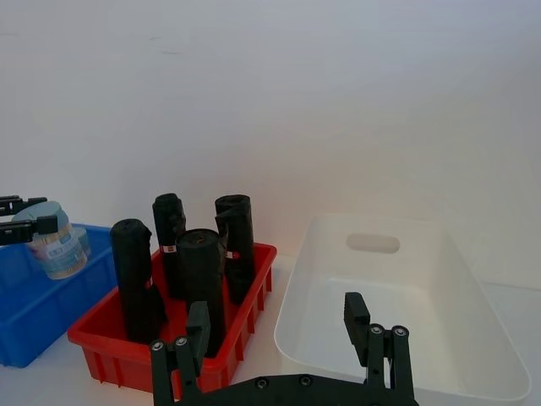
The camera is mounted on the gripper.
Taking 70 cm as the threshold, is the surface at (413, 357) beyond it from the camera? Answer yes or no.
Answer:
No.
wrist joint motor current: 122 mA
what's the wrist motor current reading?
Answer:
The wrist joint motor current reads 122 mA.
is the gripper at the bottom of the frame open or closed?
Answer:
It's open, with its two fingers spread well apart.
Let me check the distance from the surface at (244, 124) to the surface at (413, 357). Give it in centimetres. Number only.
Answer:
41.2
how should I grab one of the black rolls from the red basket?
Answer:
Come in from above and grip one roll around its upper end, keeping clear of the neighbouring rolls.
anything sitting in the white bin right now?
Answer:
No, it looks empty.
